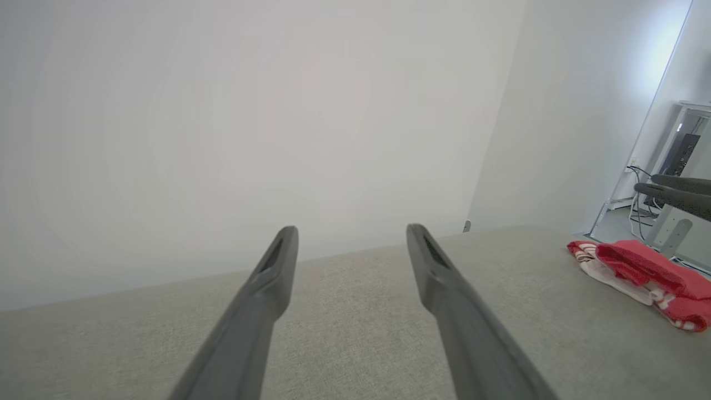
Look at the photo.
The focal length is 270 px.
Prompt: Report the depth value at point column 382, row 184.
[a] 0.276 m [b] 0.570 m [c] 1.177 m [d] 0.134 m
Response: b

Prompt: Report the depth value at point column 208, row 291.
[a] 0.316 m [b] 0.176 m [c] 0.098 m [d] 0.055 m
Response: a

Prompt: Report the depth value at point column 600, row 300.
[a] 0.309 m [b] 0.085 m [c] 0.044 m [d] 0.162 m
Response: a

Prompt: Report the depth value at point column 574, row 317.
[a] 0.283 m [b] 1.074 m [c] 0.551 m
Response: a

